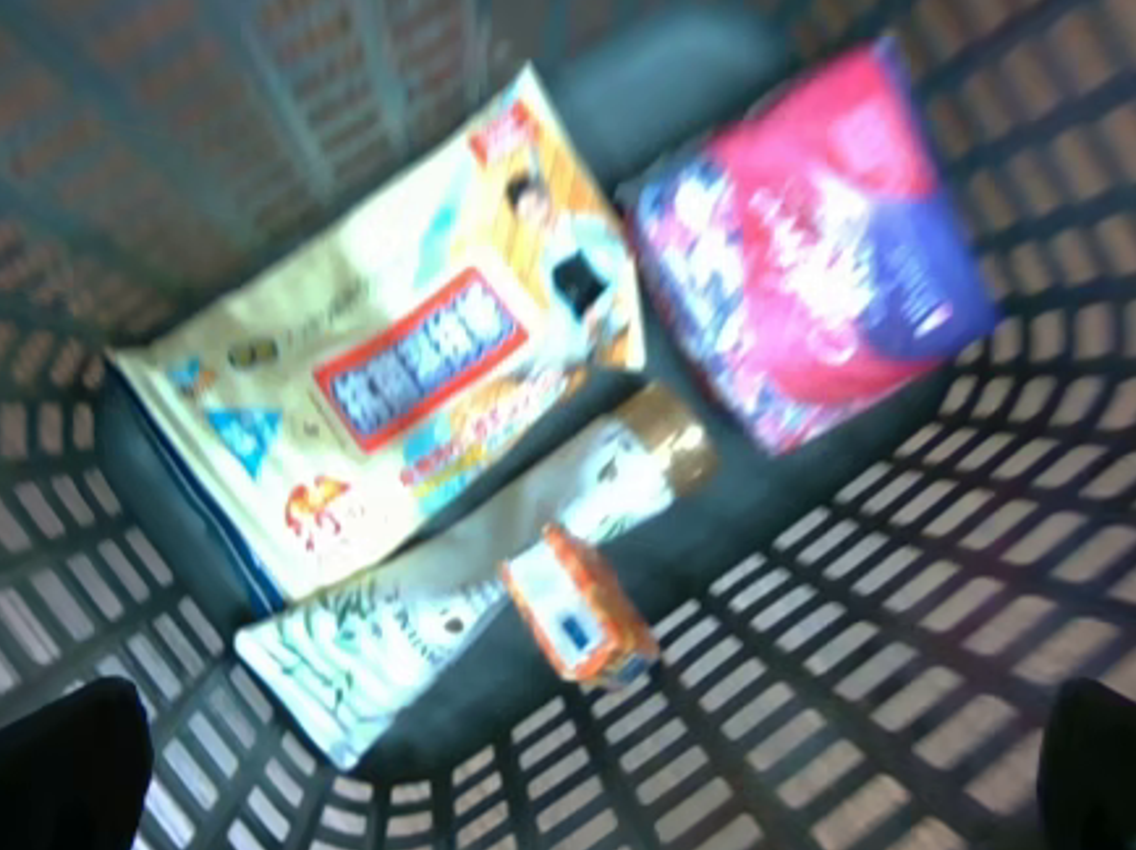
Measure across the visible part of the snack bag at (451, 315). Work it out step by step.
True size ≈ 20.2 cm
Endpoints: (202, 488), (606, 208)
Size in pixels = sqrt((606 - 202)^2 + (488 - 208)^2) = 492 px
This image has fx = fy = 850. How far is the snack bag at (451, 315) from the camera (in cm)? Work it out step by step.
Distance from the camera = focal length * true size / size in pixels = 850 * 20.2 / 492 = 34.9 cm
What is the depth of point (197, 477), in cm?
34.6
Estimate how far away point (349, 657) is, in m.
0.346
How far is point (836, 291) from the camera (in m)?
0.345
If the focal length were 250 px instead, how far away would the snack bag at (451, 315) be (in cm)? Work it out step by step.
Distance from the camera = focal length * true size / size in pixels = 250 * 20.2 / 492 = 10.3 cm
